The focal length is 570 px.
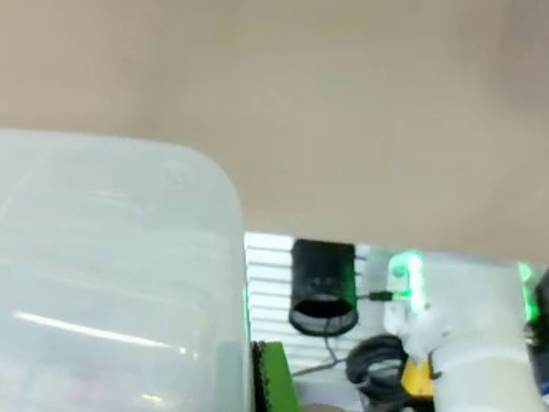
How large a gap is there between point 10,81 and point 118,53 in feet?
0.287

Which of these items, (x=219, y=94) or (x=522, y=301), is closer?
(x=219, y=94)

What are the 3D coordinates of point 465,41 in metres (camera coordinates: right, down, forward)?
(0.123, -0.106, 0.347)

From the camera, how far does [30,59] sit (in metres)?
0.366

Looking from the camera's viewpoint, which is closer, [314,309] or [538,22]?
[538,22]

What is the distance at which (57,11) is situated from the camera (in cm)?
34.1

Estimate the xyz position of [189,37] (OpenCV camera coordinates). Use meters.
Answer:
(-0.053, -0.108, 0.355)

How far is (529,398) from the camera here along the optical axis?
1.630ft

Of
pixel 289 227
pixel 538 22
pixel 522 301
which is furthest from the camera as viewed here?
pixel 522 301

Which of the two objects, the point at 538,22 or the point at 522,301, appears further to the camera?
the point at 522,301

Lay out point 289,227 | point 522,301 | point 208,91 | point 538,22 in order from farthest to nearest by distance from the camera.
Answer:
1. point 522,301
2. point 289,227
3. point 208,91
4. point 538,22

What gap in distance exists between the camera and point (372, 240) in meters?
0.477

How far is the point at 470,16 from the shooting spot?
335 mm

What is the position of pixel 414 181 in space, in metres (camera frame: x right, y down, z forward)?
(0.107, -0.019, 0.431)

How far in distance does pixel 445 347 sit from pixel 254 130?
314 millimetres

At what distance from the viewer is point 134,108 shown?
0.395 metres

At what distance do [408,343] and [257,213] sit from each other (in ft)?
1.094

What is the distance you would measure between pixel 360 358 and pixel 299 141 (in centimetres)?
52.7

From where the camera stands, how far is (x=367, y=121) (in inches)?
15.57

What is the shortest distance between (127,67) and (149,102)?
3.1cm

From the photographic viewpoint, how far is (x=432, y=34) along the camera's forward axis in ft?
1.135

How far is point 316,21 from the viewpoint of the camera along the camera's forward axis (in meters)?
0.345

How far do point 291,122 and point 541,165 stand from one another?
19.6 centimetres
